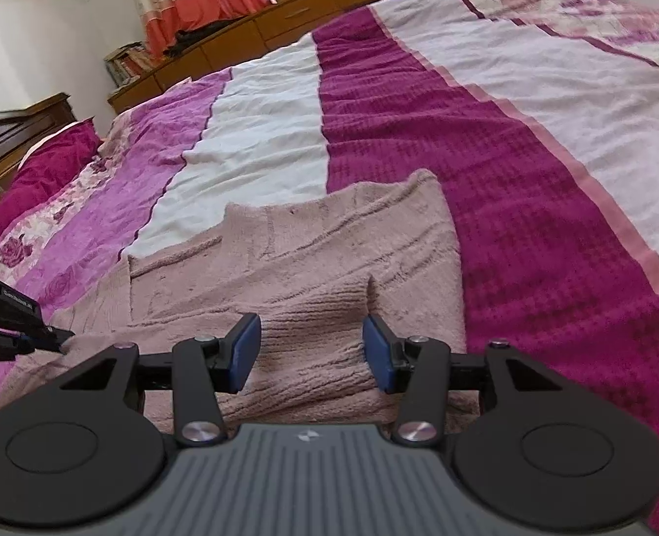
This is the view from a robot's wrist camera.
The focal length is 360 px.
Input: What's the distance from my viewpoint to point (x=434, y=140), in cm? Leave out the unit.
Output: 30.3
Input: What is the depth value of point (x=55, y=301), in cm? Leave out the unit.
Output: 42.1
Input: Which is further off, point (x=147, y=256) or point (x=214, y=87)?
Output: point (x=214, y=87)
Input: Tell me the distance from the viewpoint to point (x=375, y=15). Give it in cm. Leave out the unit.
Output: 77.2
Input: Distance of point (x=303, y=328) from camera < 8.4 centimetres?
Output: No.
